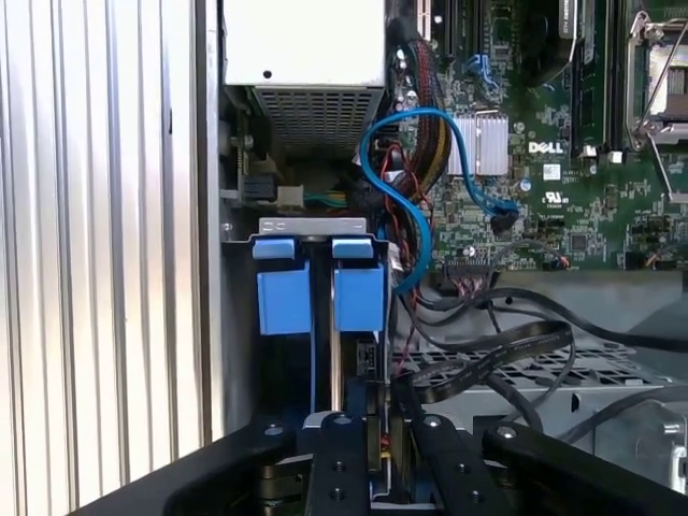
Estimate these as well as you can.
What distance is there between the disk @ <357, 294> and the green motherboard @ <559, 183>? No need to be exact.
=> 22 cm
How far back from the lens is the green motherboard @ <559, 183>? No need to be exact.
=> 32 cm
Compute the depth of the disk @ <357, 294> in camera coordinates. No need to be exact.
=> 18 cm
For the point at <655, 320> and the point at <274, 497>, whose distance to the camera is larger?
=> the point at <655, 320>
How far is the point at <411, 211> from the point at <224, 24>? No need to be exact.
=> 11 cm
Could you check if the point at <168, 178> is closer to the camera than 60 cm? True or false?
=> true
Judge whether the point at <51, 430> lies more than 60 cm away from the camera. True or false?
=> false
